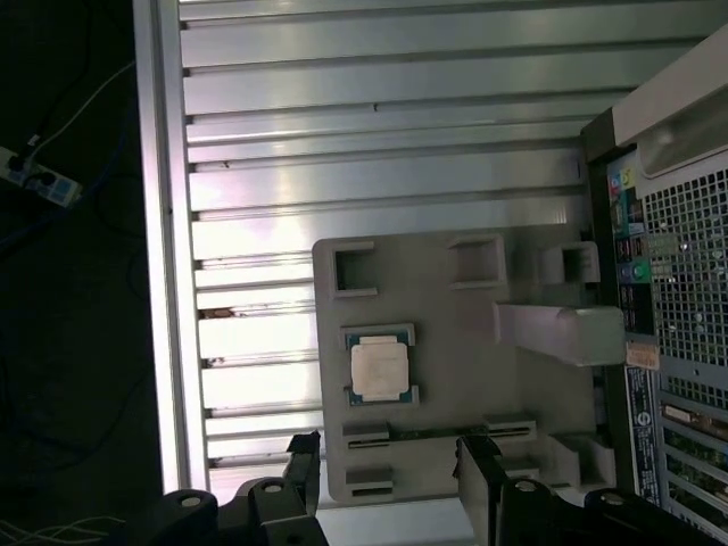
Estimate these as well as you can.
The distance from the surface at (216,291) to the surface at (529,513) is 12 inches.
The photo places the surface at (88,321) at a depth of 46 inches.
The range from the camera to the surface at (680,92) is 10 inches.
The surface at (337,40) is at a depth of 15 inches.
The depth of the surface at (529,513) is 4 inches.
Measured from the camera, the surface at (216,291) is 14 inches away.
